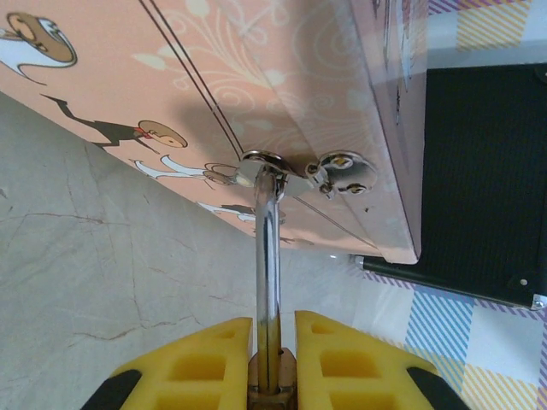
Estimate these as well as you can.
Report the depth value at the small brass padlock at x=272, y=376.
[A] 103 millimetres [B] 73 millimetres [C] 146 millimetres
[B] 73 millimetres
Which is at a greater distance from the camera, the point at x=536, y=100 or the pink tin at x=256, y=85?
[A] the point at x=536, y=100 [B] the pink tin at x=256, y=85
[A] the point at x=536, y=100
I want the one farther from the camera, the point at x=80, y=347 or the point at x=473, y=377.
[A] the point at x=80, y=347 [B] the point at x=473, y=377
[B] the point at x=473, y=377
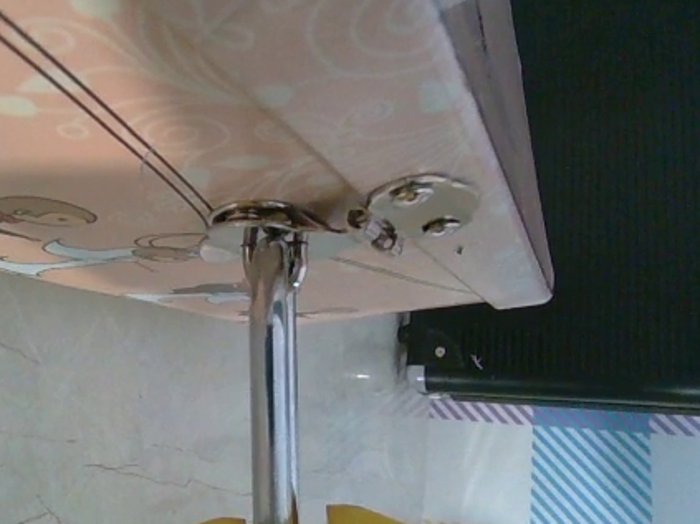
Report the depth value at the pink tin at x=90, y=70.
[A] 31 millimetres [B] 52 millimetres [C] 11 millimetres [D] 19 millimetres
[B] 52 millimetres
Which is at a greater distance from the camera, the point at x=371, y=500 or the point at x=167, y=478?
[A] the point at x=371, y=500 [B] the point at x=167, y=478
[A] the point at x=371, y=500
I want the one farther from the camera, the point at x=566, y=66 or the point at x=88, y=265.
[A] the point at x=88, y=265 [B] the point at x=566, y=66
[B] the point at x=566, y=66
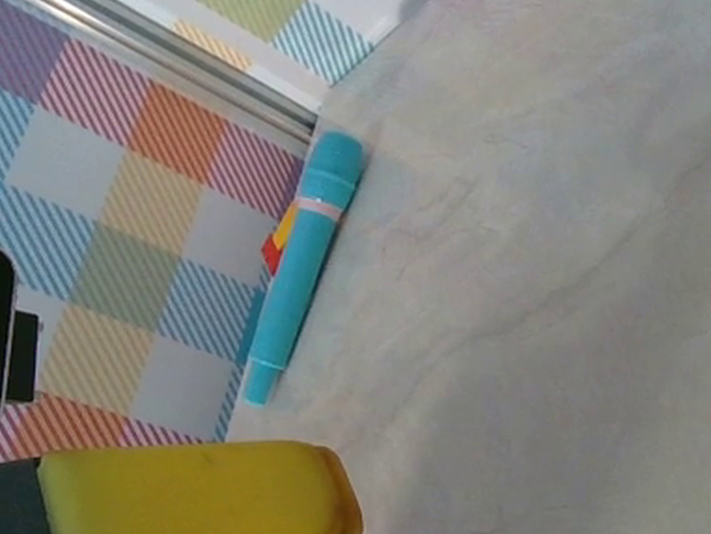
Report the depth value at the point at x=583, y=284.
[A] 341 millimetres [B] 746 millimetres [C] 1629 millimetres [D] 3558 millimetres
[A] 341 millimetres
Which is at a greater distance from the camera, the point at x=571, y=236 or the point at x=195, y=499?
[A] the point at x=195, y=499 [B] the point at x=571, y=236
[B] the point at x=571, y=236
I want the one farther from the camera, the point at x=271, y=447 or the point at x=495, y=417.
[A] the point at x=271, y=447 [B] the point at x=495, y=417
[B] the point at x=495, y=417
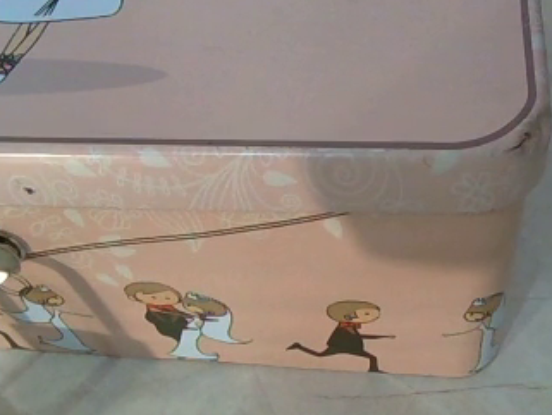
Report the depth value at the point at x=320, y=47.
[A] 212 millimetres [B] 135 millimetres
[B] 135 millimetres
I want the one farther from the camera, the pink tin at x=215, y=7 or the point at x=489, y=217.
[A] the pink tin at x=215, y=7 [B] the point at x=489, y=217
[A] the pink tin at x=215, y=7
